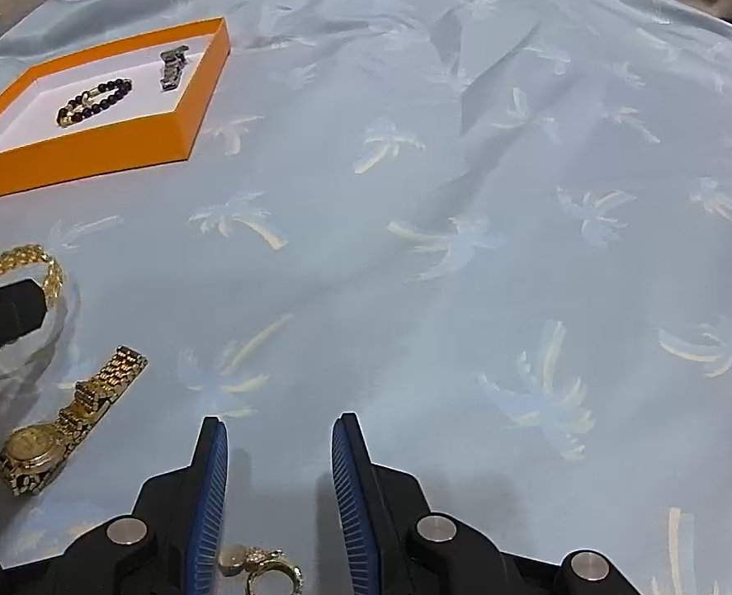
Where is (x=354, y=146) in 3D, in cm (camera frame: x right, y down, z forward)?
(-0.5, -8.2, 27.0)

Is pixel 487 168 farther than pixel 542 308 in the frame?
Yes

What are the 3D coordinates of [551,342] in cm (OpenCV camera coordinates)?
(6.6, 1.5, 17.2)

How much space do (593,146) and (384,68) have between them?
0.513 feet

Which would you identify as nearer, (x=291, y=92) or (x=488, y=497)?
(x=488, y=497)

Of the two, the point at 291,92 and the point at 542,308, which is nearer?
the point at 542,308

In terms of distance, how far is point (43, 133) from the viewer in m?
0.331

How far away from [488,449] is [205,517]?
3.62 inches

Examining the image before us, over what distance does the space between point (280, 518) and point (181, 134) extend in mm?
217

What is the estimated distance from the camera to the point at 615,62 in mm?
353

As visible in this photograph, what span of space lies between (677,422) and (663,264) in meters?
0.081

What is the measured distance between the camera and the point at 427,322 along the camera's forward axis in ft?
0.592

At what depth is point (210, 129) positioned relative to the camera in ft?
0.984

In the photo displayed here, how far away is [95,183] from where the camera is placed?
26.7cm

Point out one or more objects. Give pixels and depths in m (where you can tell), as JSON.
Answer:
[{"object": "blue cloth", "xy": [524, 249], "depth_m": 0.206}, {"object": "gold ring", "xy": [268, 575]}]

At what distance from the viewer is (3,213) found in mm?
256

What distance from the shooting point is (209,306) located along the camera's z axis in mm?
191

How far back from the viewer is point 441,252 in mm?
205
